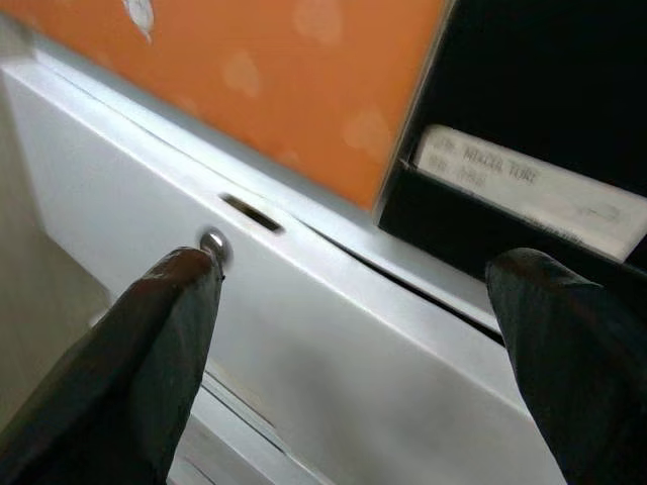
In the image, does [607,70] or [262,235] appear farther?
[262,235]

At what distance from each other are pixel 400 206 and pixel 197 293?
0.091 metres

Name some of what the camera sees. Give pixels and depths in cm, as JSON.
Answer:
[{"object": "white drawer-like box", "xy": [304, 332], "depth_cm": 18.9}, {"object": "small round knob", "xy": [212, 244], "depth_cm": 19.9}]

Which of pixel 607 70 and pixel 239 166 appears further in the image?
pixel 239 166

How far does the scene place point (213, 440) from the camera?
372 millimetres

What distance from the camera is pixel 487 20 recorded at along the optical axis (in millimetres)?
109

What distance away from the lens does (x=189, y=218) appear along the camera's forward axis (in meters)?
0.203

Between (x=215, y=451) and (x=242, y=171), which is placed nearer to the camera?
(x=242, y=171)

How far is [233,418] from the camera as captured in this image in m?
0.358

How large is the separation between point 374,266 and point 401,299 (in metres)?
0.018

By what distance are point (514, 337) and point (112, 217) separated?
0.234 meters

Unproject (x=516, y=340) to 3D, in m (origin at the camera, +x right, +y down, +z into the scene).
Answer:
(0.042, 0.022, 0.089)

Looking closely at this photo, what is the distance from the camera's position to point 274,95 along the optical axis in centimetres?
16.1

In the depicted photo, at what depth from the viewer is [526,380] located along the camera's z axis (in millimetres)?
84

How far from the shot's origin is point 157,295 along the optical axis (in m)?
0.070

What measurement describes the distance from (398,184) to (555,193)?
5.0 centimetres

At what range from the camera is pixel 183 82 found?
0.184 metres

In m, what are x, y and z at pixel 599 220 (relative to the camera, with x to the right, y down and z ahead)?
(0.078, -0.006, 0.115)
